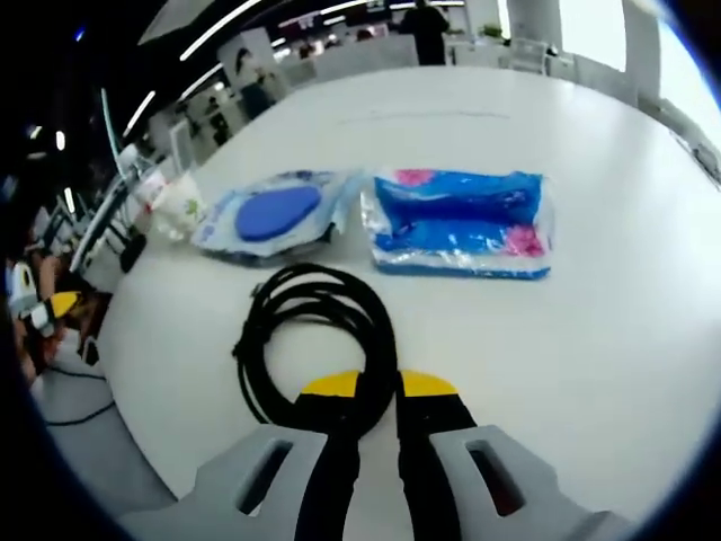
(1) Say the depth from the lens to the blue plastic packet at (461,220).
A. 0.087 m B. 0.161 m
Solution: B
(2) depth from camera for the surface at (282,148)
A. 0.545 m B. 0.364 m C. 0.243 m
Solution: B
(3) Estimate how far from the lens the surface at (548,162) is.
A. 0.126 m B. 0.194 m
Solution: B
